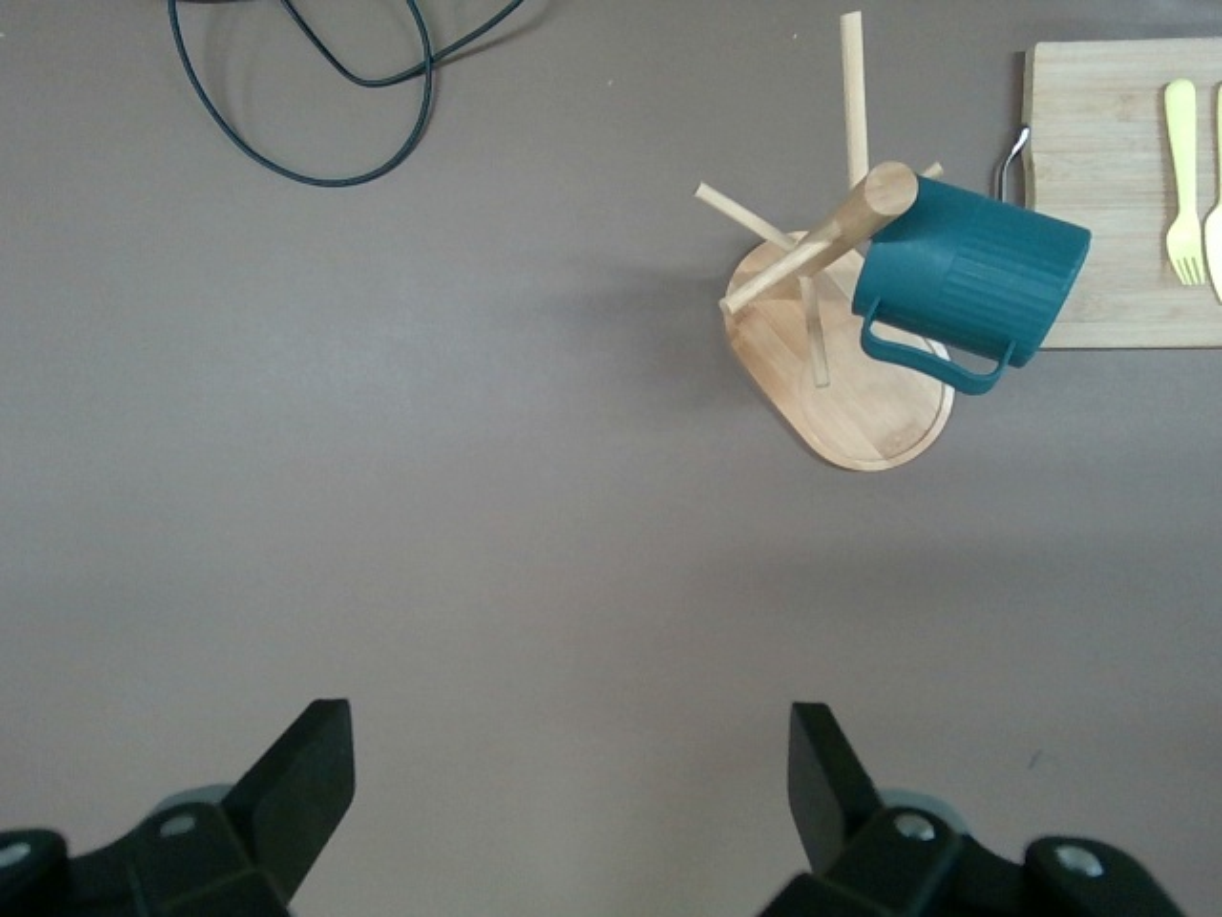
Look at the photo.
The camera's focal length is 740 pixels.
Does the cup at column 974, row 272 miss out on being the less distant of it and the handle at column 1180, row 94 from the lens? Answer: No.
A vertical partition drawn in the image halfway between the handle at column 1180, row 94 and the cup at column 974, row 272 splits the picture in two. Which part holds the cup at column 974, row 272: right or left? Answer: Left.
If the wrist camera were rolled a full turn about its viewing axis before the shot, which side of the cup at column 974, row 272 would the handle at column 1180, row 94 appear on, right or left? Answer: Right.
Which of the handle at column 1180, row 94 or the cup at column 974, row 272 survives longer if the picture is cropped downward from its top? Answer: The cup.
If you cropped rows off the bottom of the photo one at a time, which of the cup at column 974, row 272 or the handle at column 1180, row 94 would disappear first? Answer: The cup.
